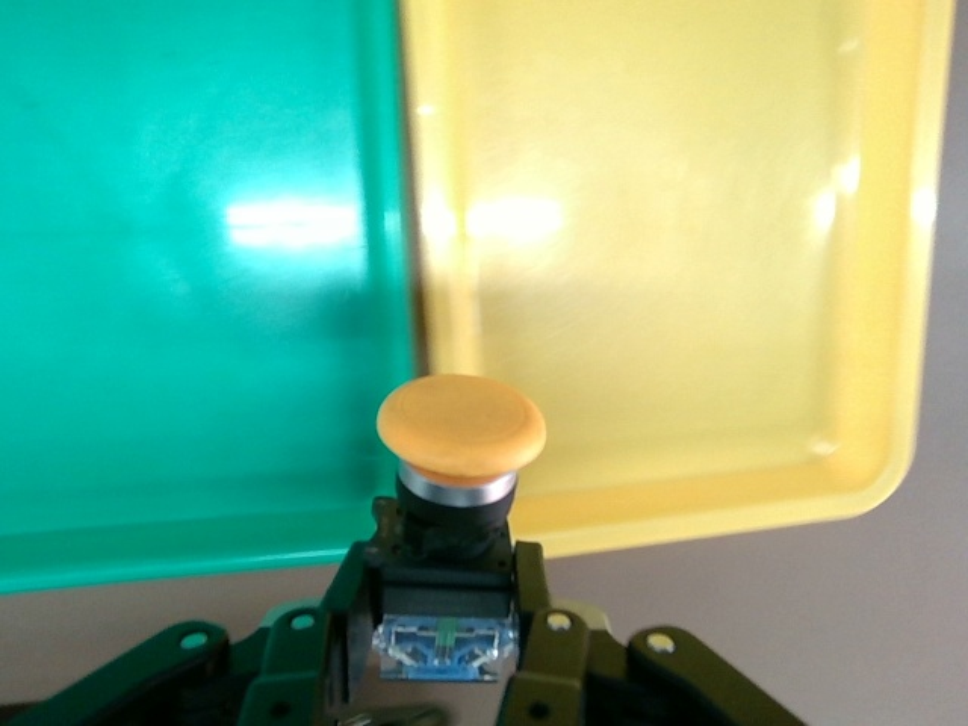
[request] The yellow button: how wide?
[reply] 0.04 m
[request] Find the real distance, not the image one, between the green tray at (206,336) and the yellow button at (465,430).
[reply] 0.21 m
[request] Which is closest to the camera between the green tray and the yellow button?
[reply] The yellow button
